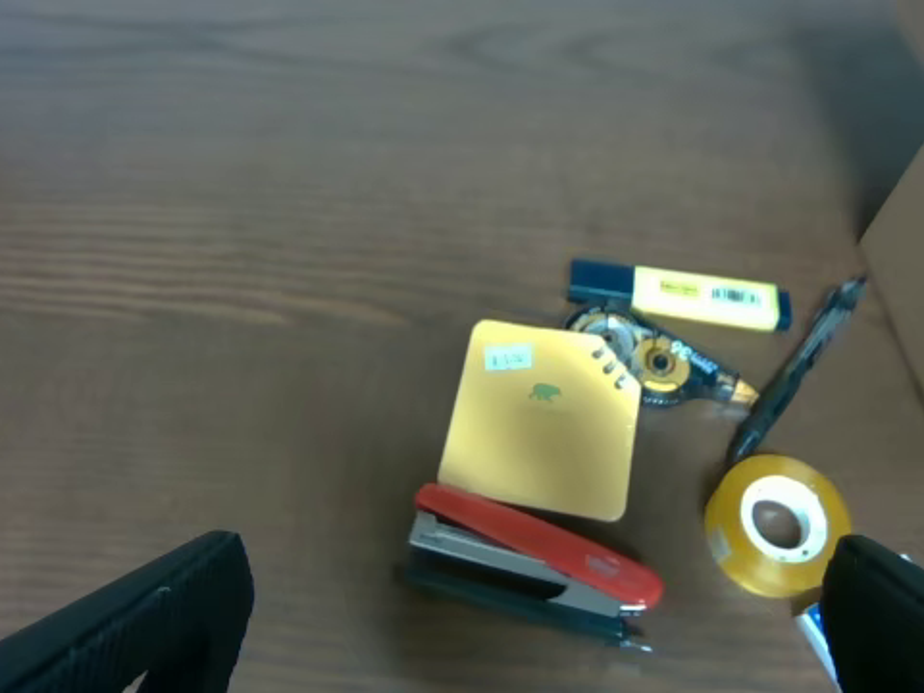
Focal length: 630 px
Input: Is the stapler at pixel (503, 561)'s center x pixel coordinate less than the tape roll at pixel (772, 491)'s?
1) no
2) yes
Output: 2) yes
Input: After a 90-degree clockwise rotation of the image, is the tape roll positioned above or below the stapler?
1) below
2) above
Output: 1) below
